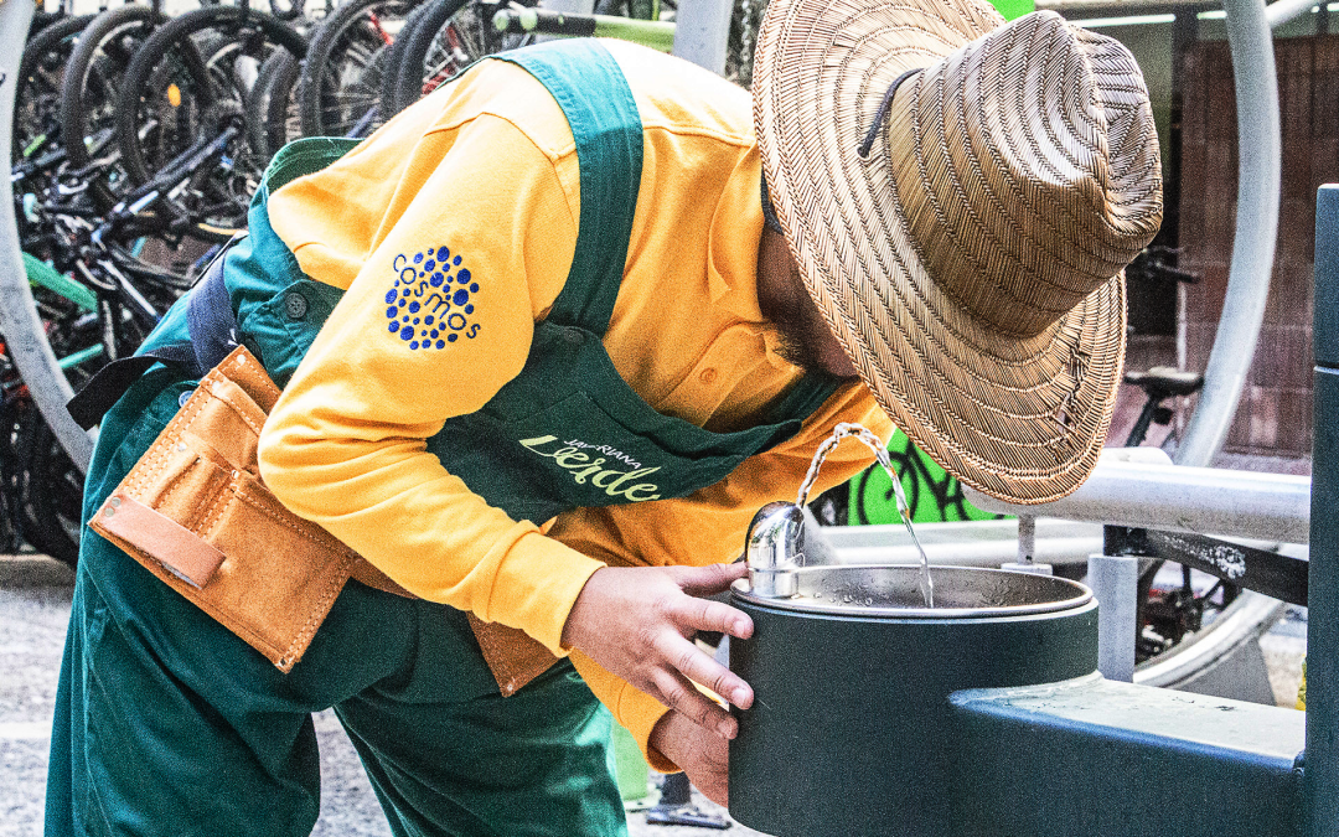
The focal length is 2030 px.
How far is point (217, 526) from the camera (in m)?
1.657
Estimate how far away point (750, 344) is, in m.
1.633
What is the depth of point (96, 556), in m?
1.700
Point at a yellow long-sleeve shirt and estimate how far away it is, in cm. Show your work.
Location: (517, 267)
Edge pixels: (437, 599), (646, 52)
Size in pixels = sqrt((646 - 437)^2 + (599 - 52)^2) = 586 px
Real size ≈ 44.2 cm
Depth = focal length * real size / size in pixels = 2030 * 44.2 / 586 = 153.1 cm
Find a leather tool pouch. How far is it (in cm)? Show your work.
Location: (253, 532)
Edge pixels: (145, 455), (511, 692)
Size in pixels = sqrt((511 - 145)^2 + (692 - 455)^2) = 436 px
Real size ≈ 35.8 cm
Depth = focal length * real size / size in pixels = 2030 * 35.8 / 436 = 166.7 cm
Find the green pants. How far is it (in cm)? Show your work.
Location: (254, 719)
Edge pixels: (66, 647), (616, 788)
Size in pixels = sqrt((616 - 66)^2 + (788 - 647)^2) = 568 px
Real size ≈ 49.0 cm
Depth = focal length * real size / size in pixels = 2030 * 49.0 / 568 = 175.1 cm
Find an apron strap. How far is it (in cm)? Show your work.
Location: (598, 168)
Edge pixels: (584, 39), (603, 334)
Size in pixels = sqrt((603 - 584)^2 + (334 - 39)^2) = 296 px
Real size ≈ 22.1 cm
Depth = focal length * real size / size in pixels = 2030 * 22.1 / 296 = 151.6 cm
